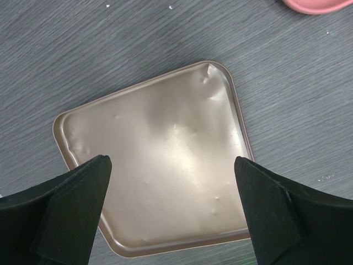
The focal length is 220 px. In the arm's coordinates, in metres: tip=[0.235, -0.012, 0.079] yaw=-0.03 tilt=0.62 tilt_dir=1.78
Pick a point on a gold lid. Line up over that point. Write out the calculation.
Gold lid: at (159, 166)
Spot straight below the gripper: (183, 134)
Offset right in the image: about -0.025 m
Offset up in the image: about -0.037 m
Image right, in the arm's axes = (cos(yaw), sin(yaw)) = (cos(-0.03), sin(-0.03)) = (1.000, -0.030)
Image up, in the arm's axes = (-sin(yaw), cos(yaw)) = (0.030, 1.000)
Move = offset right * image right + offset up * image up = -0.025 * (1.000, -0.030) + (-0.037) * (0.030, 1.000) = (-0.026, -0.036) m
Target = tip + move = (0.235, -0.012) + (-0.026, -0.036) = (0.209, -0.048) m
Distance to move = sqrt((-0.026)^2 + (-0.036)^2) = 0.044 m
Lined up before moving (within 0.02 m)? 0.044 >= 0.02, so no
